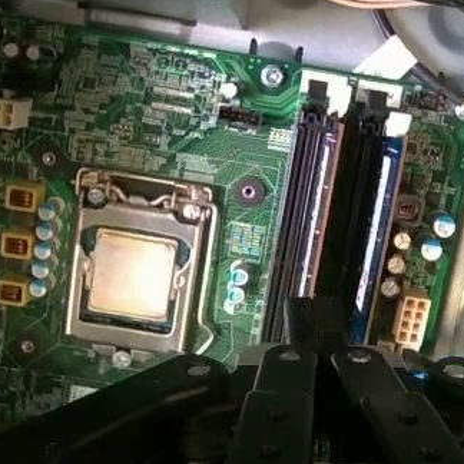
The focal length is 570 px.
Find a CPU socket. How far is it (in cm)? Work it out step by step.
Pixel: (145, 229)
Edges: (137, 349), (149, 177)
Apparent size = sqrt((149 - 137)^2 + (349 - 177)^2) = 172 px
Actual size: about 6.6 cm
Distance = focal length * actual size / apparent size = 570 * 6.6 / 172 = 21.9 cm
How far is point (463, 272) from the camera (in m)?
0.23
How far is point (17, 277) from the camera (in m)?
0.21
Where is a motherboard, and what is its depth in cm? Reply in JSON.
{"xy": [65, 208], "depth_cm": 21.1}
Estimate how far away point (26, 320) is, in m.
0.22
